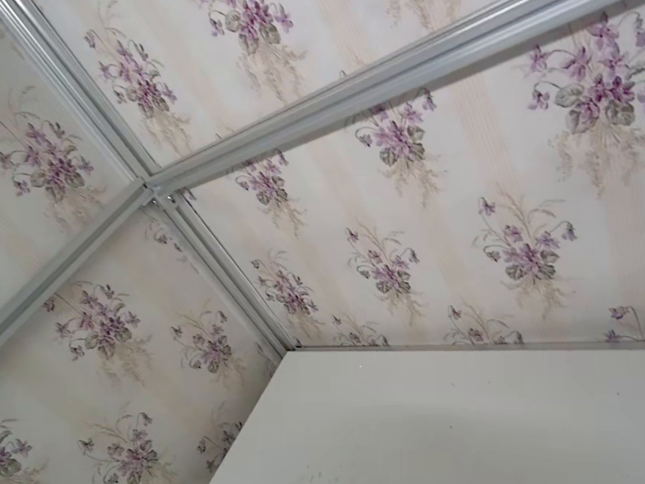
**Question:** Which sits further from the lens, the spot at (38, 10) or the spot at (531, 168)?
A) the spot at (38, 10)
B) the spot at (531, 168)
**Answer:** A) the spot at (38, 10)

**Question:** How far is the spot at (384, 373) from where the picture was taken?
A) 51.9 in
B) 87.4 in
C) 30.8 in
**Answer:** C) 30.8 in

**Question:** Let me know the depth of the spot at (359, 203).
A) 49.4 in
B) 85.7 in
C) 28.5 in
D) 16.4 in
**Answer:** C) 28.5 in

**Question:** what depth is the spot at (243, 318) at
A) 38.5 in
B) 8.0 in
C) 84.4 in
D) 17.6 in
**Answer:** A) 38.5 in

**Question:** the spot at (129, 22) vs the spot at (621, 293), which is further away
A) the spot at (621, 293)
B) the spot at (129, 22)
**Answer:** B) the spot at (129, 22)

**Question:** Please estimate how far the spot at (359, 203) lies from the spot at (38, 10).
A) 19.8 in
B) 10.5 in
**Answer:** A) 19.8 in

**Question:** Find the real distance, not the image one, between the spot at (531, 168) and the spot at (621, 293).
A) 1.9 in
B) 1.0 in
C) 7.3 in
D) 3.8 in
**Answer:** C) 7.3 in

